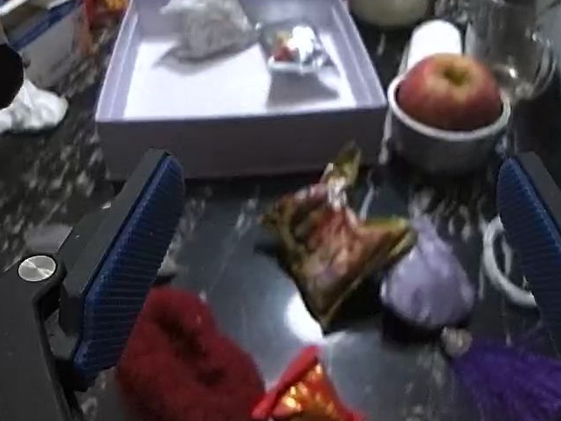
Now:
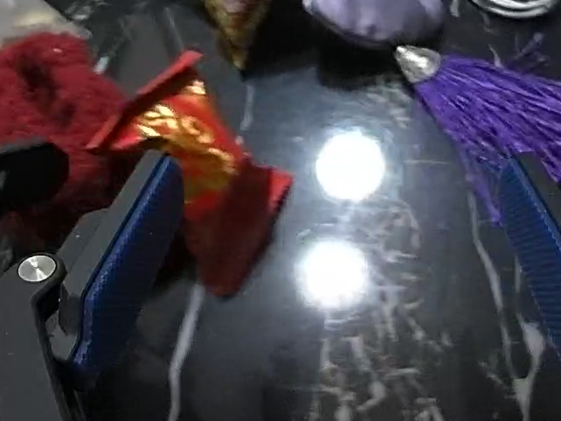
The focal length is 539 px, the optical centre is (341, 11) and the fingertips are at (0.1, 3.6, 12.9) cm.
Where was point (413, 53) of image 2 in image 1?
[454, 334]
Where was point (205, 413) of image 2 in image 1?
out of view
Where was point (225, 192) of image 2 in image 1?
out of view
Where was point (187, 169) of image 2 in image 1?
out of view
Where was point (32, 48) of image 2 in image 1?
[174, 311]
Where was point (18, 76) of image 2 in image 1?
[161, 330]
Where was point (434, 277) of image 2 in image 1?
out of view
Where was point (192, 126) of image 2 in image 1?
[321, 400]
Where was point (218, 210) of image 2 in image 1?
out of view
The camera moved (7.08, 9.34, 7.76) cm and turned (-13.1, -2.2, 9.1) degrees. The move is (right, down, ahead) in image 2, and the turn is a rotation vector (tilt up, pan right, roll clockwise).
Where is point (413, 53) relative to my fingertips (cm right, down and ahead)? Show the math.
Same point in image 1: (454, 334)
Lens distortion: too large to triangulate
Depth ≈ 22.5 cm
Right of the camera = (x - centre x) × depth / focal length = (413 - 341) × 22.5 / 539 = 3.0 cm
Down from the camera = (y - centre y) × depth / focal length = (53 - 11) × 22.5 / 539 = 1.8 cm
From the fingertips = (right, down, depth) - fingertips = (3.0, 1.8, 22.5) - (0.1, 3.6, 12.9) = (2.9, -1.8, 9.6) cm
Between the fingers? no
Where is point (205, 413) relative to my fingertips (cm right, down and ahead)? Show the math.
Same point in image 1: out of view, so can't triangulate
Depth ≈ 12.8 cm
Right of the camera ≈ -4.2 cm
Down from the camera ≈ 12.3 cm
From the fingertips = (right, down, depth) - fingertips = (-4.2, 12.3, 12.8) - (0.1, 3.6, 12.9) = (-4.3, 8.7, -0.1) cm
Between the fingers? no
